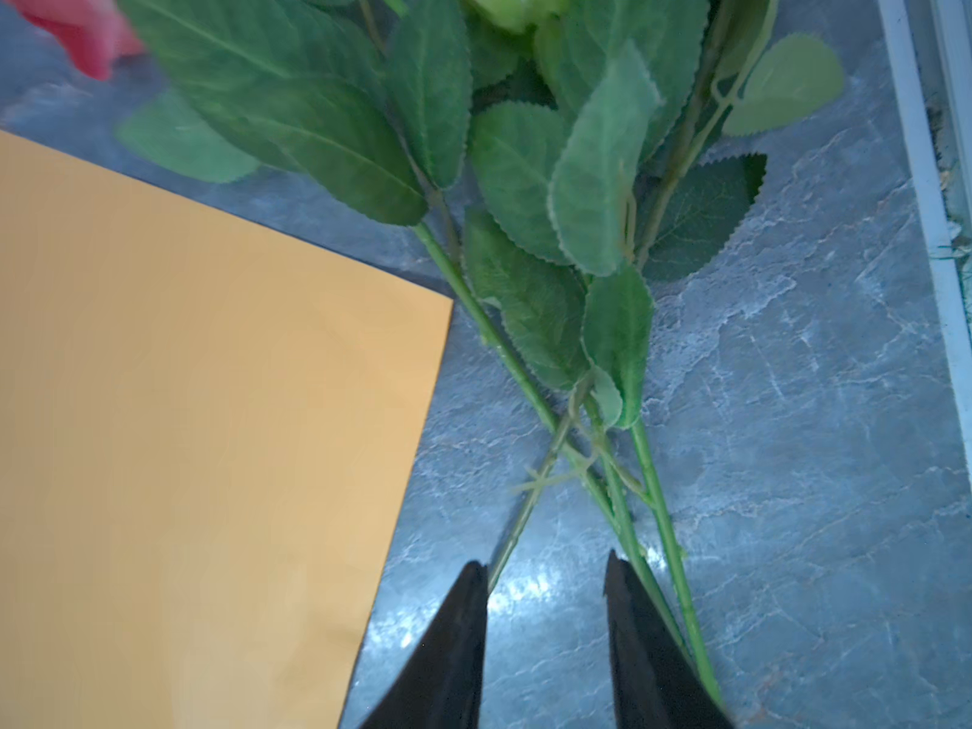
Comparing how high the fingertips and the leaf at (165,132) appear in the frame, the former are lower.
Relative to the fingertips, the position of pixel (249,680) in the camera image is lower.
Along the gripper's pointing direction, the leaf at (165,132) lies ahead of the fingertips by 9.5 centimeters.
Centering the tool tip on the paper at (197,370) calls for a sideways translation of 13.3 centimeters to the left.
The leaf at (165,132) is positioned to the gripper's left.
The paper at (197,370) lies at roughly 15.9 centimeters from the camera.
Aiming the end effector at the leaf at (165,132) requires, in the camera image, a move up.
